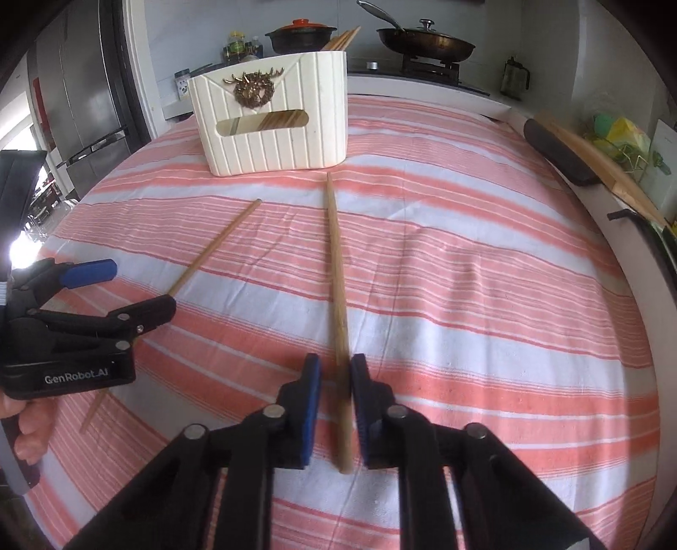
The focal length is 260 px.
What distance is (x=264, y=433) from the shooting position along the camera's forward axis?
0.067 metres

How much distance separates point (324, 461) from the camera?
99 mm

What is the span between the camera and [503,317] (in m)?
0.136

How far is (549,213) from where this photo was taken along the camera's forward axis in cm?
20.7

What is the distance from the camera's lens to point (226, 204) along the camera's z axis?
216 millimetres

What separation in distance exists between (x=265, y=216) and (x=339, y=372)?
139 mm

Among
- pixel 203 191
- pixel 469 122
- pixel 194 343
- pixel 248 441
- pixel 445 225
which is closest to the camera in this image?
pixel 248 441

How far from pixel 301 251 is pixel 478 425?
14.6 cm

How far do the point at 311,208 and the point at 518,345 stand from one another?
18.0 cm

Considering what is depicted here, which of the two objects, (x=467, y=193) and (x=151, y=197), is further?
(x=151, y=197)

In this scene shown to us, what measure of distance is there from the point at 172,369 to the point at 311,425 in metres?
0.098

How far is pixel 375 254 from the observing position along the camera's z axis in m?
0.171

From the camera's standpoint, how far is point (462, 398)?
11.0 cm

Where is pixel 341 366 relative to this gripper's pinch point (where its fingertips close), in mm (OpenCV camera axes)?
(3, 0, -4)

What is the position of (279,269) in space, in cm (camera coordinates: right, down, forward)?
(-3.5, -1.5, 16.5)

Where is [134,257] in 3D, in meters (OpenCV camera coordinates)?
(-0.182, -0.031, 0.184)

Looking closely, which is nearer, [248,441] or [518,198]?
[248,441]

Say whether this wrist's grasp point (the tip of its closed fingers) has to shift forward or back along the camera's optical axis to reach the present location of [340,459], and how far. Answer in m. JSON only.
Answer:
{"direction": "back", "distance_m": 0.031}

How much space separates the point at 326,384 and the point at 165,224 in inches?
8.38

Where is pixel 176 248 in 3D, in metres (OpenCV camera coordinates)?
(-0.130, -0.036, 0.184)

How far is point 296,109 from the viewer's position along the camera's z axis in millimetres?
196

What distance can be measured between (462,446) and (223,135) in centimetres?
30.1

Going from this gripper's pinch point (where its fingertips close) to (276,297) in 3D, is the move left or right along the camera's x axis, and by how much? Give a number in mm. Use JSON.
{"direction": "left", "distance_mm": 35}

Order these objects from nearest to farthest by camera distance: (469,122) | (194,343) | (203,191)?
(194,343) < (203,191) < (469,122)

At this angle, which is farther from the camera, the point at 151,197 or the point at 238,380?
the point at 151,197

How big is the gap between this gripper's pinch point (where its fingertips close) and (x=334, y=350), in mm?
7

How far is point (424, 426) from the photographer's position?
6.9cm
